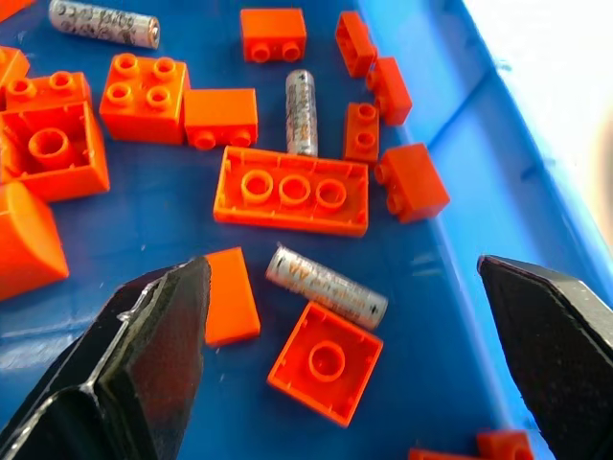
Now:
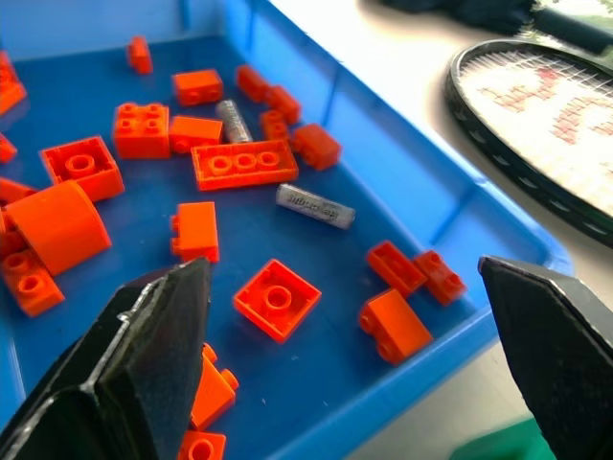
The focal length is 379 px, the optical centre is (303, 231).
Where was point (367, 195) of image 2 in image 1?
[462, 290]
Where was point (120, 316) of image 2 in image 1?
on the gripper
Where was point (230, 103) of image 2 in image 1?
[306, 77]
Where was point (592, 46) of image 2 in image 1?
out of view
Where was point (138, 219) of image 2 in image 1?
[115, 246]
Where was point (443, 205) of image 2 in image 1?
hidden
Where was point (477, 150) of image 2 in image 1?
out of view
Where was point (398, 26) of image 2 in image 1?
out of view
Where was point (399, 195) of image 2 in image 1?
hidden
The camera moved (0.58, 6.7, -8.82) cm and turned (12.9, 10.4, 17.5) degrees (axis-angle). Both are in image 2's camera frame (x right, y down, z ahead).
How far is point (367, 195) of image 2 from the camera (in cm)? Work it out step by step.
Same point in image 1: (462, 290)
Lens distortion: small
Without the rotation = (462, 290) rotated by (-12.9, -10.4, -17.5) degrees = (415, 333)
Shift in y = 333 - 195 = 138 px
Pixels from centre = 333 - 231 = 102 px
Depth = (focal length * move down - pixels from centre * move ahead) / shift = (379 * 6.7 - 102 * (-8.82)) / 138 = (2539.3 - (-899.64)) / 138 = 3438.94 / 138 = 24.9 cm
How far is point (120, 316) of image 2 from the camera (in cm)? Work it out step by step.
Same point in image 1: it moves with the camera, so can't triangulate
Estimated depth: about 6.5 cm
